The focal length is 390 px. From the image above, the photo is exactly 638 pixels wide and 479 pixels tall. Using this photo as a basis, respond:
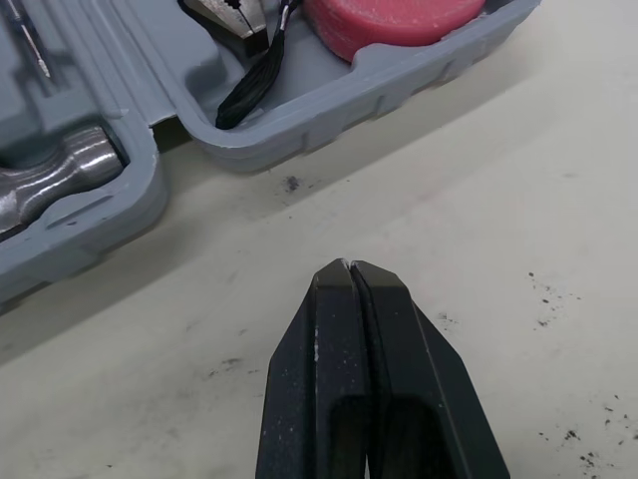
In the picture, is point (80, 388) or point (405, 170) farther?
point (405, 170)

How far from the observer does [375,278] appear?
0.08m

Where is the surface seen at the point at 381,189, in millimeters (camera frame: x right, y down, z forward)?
(20, -17, 122)

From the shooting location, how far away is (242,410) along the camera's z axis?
4.04 inches

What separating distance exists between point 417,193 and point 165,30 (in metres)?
0.09

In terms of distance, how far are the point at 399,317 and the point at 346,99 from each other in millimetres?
62

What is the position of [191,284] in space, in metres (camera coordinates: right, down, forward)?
(-0.036, 0.012, 0.111)

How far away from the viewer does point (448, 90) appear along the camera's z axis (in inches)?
5.29

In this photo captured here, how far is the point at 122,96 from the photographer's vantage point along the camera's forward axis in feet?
0.34

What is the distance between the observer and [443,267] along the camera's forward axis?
0.12m

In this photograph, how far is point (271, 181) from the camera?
0.398ft

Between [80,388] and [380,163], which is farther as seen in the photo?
[380,163]

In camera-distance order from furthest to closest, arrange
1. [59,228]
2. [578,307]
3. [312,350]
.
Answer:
[578,307], [59,228], [312,350]

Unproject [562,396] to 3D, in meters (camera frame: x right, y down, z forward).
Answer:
(0.068, 0.042, 0.106)

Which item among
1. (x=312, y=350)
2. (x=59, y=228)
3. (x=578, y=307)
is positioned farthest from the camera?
(x=578, y=307)

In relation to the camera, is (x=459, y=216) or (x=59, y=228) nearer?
(x=59, y=228)

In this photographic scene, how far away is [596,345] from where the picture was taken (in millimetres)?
111

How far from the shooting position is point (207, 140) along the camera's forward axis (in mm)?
97

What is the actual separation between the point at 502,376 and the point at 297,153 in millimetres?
89

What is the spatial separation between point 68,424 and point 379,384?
8.7cm

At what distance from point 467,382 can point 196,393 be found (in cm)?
7.1

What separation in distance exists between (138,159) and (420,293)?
84 mm

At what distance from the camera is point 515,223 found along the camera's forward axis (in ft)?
0.40
